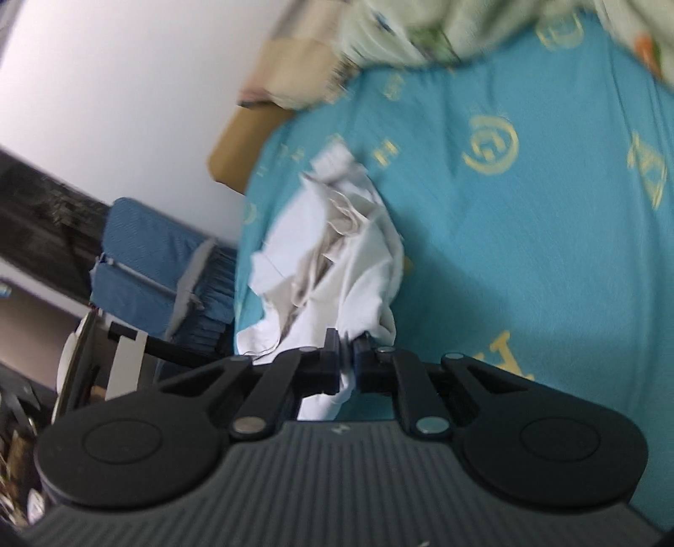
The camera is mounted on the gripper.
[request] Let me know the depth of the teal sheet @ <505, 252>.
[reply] 22.8 centimeters
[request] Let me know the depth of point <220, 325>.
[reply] 116.2 centimeters
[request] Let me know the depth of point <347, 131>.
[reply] 57.5 centimeters
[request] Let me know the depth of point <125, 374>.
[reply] 68.5 centimeters
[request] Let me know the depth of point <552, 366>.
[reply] 16.2 centimeters
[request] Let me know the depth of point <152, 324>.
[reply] 153.0 centimeters
